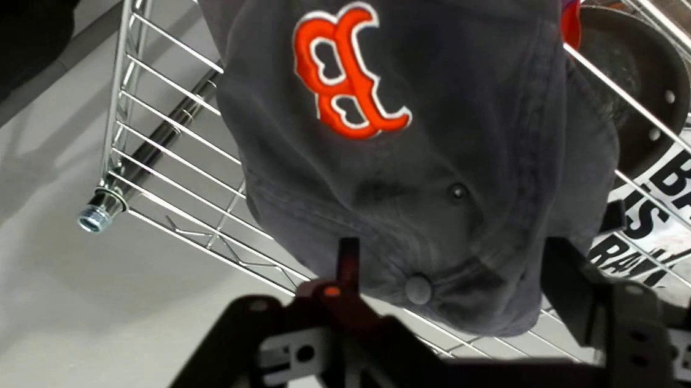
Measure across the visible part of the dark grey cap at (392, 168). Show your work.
Physical span ~ 16.3 cm
Edge pixels: (242, 168), (615, 168)
Span in pixels = 615 - 242 = 373 px
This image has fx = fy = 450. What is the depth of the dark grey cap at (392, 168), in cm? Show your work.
Distance = focal length * physical span / span in pixels = 450 * 16.3 / 373 = 19.7 cm
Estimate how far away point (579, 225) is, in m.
0.189
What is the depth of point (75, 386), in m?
0.558
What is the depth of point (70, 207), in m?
0.670
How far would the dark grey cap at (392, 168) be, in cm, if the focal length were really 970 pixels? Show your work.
Distance = focal length * physical span / span in pixels = 970 * 16.3 / 373 = 42.4 cm
